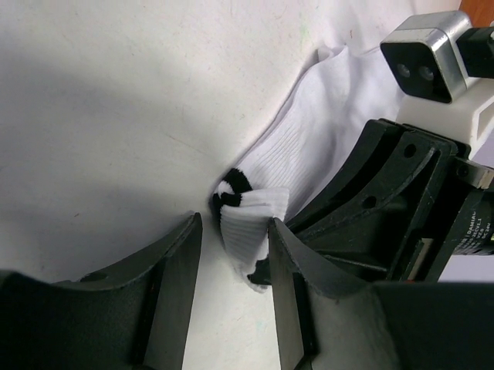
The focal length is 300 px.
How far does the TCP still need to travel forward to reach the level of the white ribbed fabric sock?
0.128 meters
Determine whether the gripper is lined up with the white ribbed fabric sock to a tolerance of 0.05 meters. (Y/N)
N
